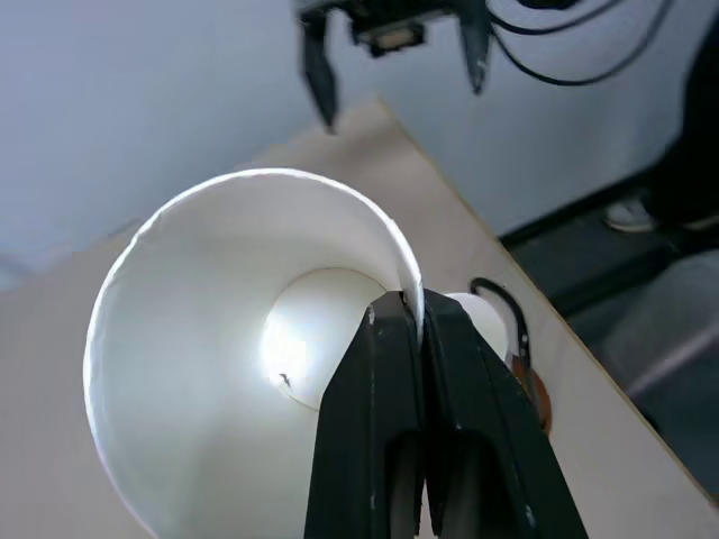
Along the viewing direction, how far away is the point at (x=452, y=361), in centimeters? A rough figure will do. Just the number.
7
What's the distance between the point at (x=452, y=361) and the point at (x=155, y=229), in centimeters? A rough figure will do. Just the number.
7
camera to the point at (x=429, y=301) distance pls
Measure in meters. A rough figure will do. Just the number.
0.08
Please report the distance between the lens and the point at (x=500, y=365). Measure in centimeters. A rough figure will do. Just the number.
7
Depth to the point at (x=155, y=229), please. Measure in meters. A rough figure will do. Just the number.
0.10
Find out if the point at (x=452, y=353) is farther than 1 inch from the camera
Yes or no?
Yes.
